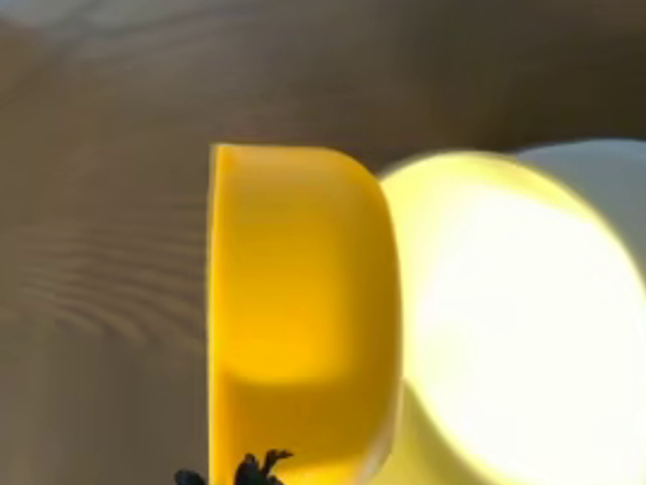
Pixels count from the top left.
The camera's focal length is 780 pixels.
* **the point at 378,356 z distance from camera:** 11.3 centimetres
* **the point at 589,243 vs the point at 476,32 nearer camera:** the point at 589,243
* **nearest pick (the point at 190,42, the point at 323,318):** the point at 323,318
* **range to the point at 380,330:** 11.4 centimetres
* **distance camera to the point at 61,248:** 58.8 centimetres
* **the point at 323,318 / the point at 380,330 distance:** 0.9 centimetres
